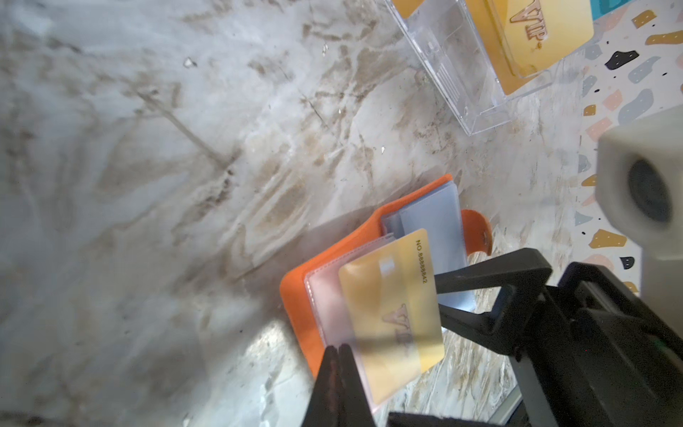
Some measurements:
Question: To centre the orange card holder at (477, 235), which direction would be counterproductive to pan, right or left?
Answer: left

Question: If the robot turns its camera a little to the right, does the orange card holder at (477, 235) move toward the middle of the view?
Answer: yes

